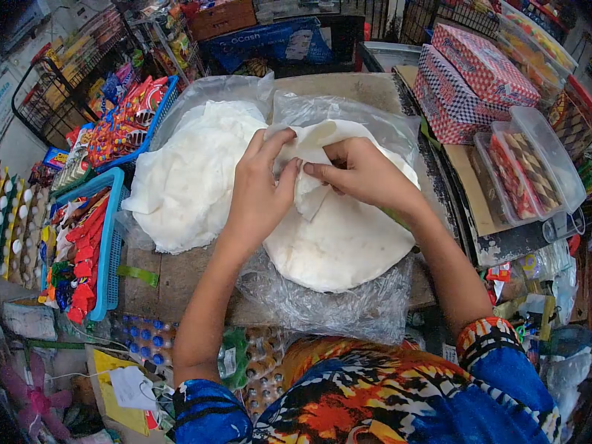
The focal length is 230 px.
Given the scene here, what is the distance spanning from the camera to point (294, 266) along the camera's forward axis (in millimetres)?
291

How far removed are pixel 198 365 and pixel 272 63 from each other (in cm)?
197.5

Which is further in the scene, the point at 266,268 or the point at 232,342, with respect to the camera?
the point at 232,342

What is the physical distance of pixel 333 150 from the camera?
0.798 feet

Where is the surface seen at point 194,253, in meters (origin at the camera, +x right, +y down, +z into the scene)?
(-0.160, 0.049, 0.331)

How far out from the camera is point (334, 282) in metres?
0.277

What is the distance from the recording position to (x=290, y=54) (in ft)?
4.831

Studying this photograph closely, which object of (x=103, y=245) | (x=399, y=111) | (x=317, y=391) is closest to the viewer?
(x=317, y=391)

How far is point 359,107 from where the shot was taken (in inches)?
14.06

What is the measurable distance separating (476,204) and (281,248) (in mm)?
327

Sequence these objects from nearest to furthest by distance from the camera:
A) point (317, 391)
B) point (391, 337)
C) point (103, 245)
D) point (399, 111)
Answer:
point (317, 391), point (391, 337), point (103, 245), point (399, 111)

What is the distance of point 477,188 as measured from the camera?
29.7 cm

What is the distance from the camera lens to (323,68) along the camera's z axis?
155.8 centimetres

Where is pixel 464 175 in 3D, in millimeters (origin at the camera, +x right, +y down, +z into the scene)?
(288, -82, 306)

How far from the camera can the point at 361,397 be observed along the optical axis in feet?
0.546

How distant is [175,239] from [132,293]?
15.0cm

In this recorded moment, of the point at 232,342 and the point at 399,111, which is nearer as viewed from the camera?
the point at 399,111

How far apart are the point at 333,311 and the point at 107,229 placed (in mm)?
399

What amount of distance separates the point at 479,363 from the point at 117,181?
0.614 m

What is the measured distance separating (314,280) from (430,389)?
192 mm

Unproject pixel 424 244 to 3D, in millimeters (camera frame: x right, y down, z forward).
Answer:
(152, 27, 237)

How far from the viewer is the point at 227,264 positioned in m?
0.229

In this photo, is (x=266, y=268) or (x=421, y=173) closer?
(x=266, y=268)
